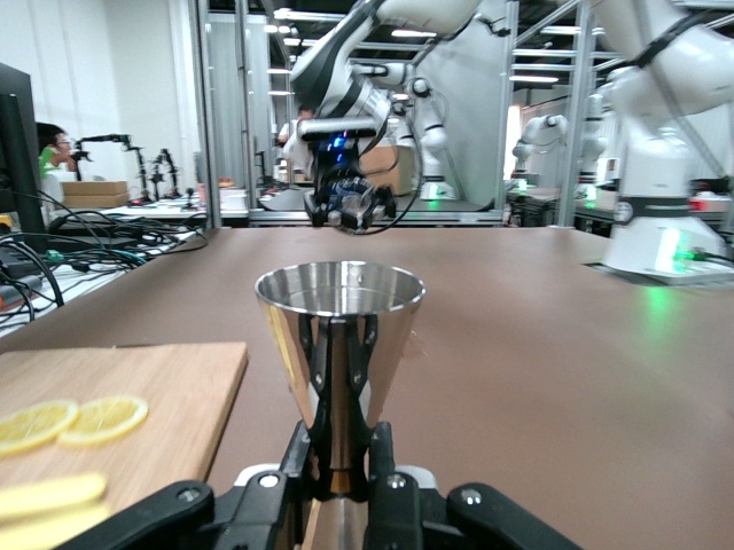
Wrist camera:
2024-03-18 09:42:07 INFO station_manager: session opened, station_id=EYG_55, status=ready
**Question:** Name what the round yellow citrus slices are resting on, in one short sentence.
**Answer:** The citrus slices are on a wooden cutting board.

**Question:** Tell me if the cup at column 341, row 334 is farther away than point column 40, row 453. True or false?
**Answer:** False

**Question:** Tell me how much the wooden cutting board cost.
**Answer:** The photo can't show what the cutting board cost, so I can't tell.

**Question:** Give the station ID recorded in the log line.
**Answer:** EYG_55

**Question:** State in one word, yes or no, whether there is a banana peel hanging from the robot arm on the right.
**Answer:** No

